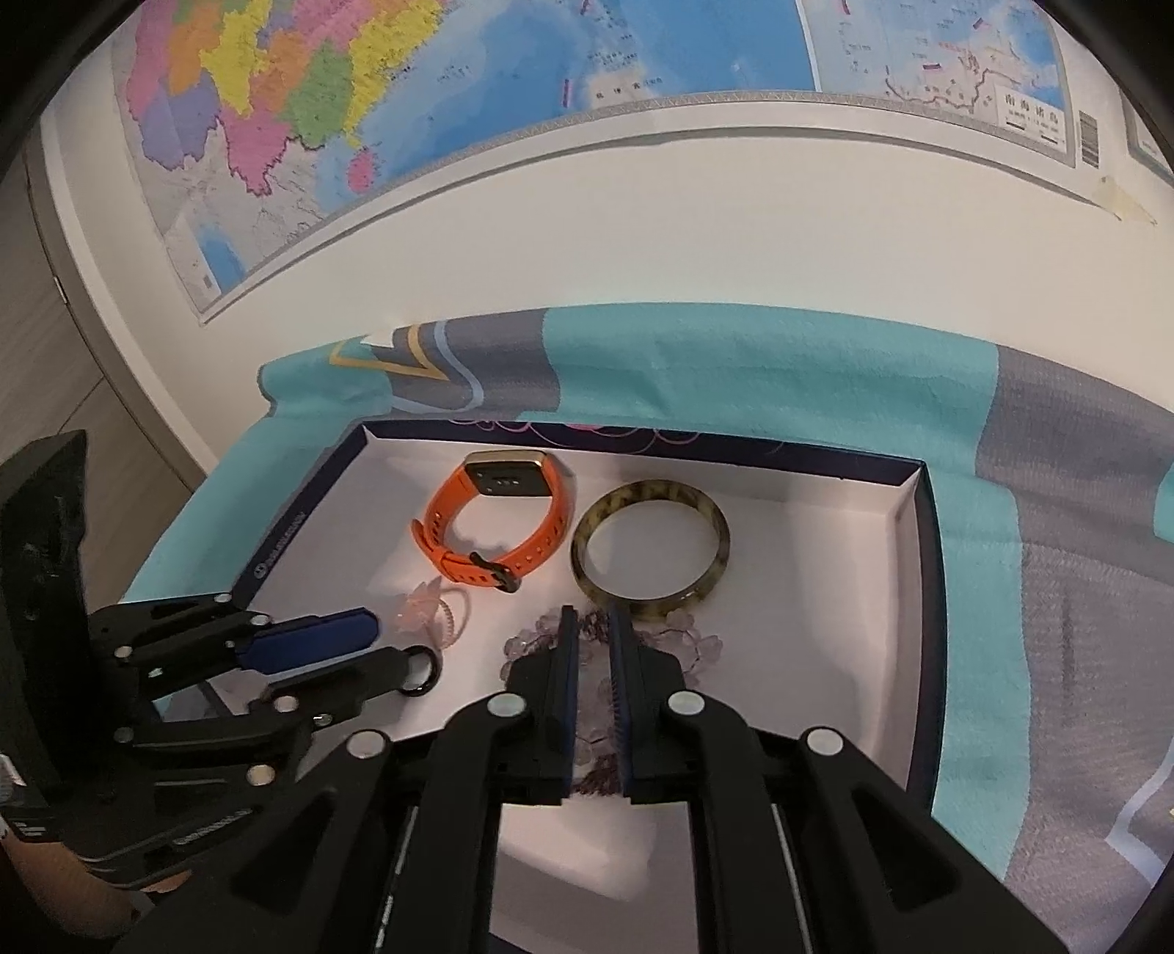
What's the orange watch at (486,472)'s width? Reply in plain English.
That'd be about 68 mm.
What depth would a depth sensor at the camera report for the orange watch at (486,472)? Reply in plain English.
The orange watch at (486,472) sits about 204 mm away.
